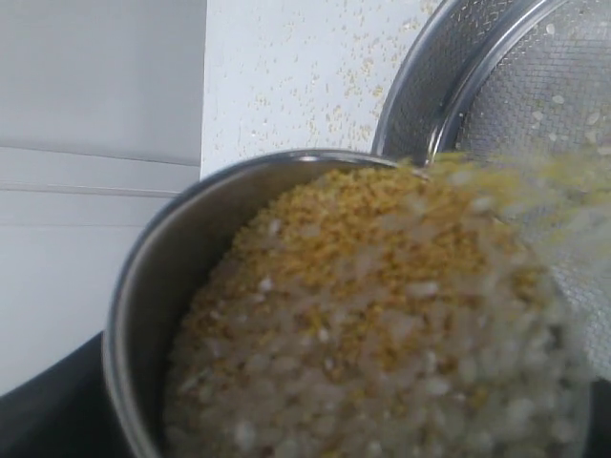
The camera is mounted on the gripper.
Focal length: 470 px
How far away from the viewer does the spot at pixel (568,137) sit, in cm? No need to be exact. From the viewpoint of this photo, the spot at pixel (568,137) is 20 cm away.
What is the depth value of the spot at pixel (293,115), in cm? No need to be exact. The distance from the camera to the spot at pixel (293,115) is 36 cm.
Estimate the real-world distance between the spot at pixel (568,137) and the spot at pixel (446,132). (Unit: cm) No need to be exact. A straight line from the spot at pixel (568,137) to the spot at pixel (446,132) would be 6 cm long.
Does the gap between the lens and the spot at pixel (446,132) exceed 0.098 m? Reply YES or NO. YES.
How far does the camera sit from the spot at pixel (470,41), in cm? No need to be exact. The distance between the lens and the spot at pixel (470,41) is 22 cm.
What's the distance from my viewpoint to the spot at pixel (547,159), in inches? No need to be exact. The z-distance from the camera to the spot at pixel (547,159) is 8 in.
